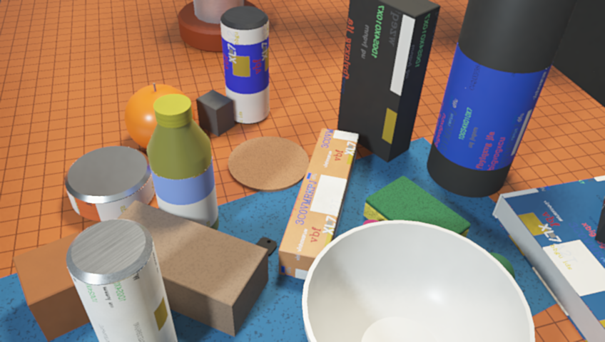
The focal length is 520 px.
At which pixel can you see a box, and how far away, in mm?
[318, 202], 503 mm

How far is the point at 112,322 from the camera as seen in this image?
0.341 metres

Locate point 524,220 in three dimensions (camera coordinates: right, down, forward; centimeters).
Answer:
(21.3, 4.7, 50.1)

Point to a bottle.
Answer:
[182, 163]

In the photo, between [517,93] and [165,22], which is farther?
[165,22]

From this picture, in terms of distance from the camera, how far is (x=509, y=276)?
40.0 cm

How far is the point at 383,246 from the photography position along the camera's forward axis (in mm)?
450

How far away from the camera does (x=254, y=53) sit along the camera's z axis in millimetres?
583

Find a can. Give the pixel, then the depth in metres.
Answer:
[108,182], 0.516 metres

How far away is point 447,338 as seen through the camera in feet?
1.416

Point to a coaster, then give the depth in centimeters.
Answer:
[268, 164], 58.9 centimeters

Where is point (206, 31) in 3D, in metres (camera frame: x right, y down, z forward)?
(-0.139, -0.201, 0.756)

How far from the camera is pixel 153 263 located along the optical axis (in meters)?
0.338

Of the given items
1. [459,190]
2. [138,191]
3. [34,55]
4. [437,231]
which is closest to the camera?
[437,231]

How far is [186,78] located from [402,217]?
0.379 m

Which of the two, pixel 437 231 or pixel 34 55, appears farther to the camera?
pixel 34 55

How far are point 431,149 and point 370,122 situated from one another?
0.074 metres

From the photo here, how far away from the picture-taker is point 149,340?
368 mm

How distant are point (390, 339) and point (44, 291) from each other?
27.5 centimetres

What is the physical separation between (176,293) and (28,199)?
0.739ft

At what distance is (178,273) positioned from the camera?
1.387 ft
